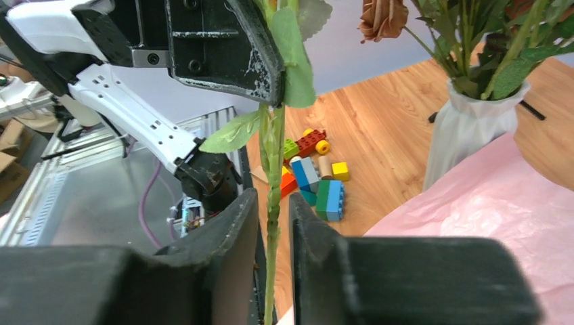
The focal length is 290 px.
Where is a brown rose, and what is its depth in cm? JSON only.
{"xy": [385, 13], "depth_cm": 24.2}
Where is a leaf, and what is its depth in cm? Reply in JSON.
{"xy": [230, 138], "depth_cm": 13.9}
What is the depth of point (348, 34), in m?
0.691
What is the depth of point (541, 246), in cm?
30.7
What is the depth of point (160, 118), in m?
0.459
